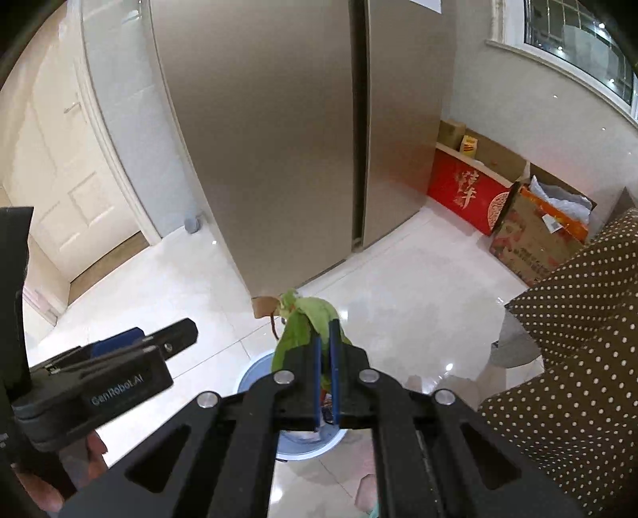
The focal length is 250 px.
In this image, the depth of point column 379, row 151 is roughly 679mm.
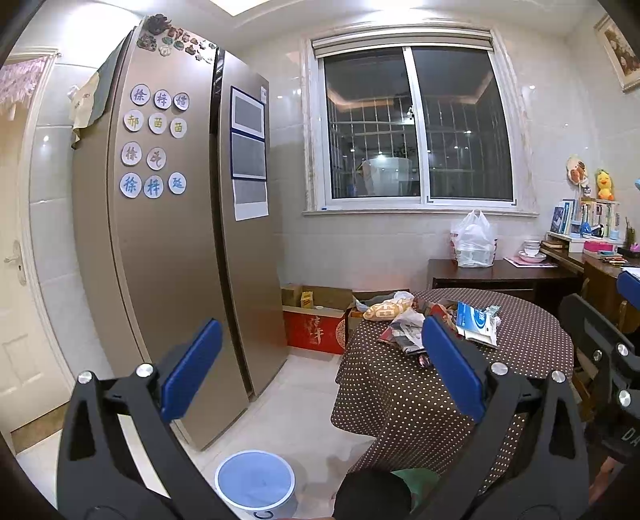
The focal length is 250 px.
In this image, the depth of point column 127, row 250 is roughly 544mm.
